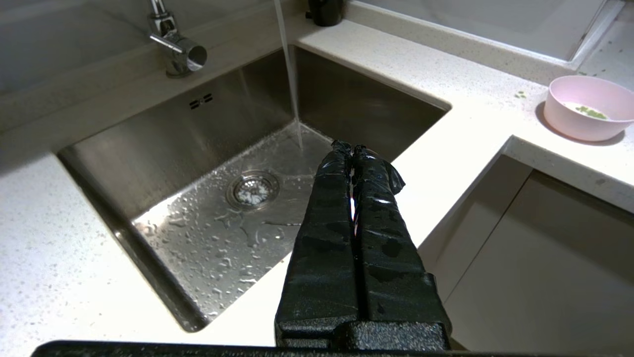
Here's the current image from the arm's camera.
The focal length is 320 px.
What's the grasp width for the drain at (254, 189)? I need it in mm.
113 millimeters
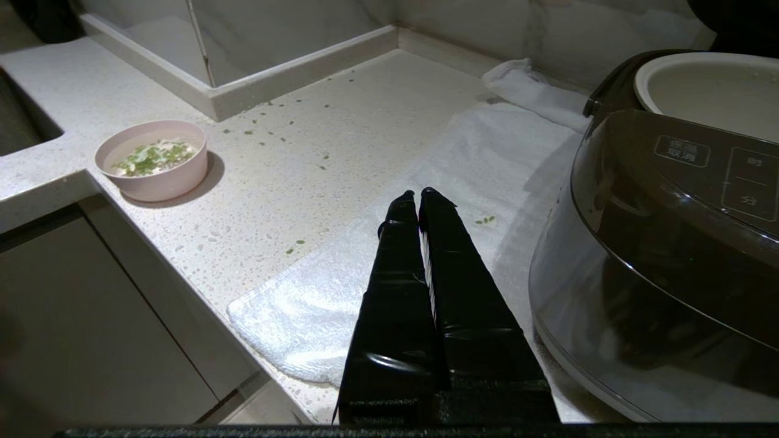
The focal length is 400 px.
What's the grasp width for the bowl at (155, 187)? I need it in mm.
120 millimeters
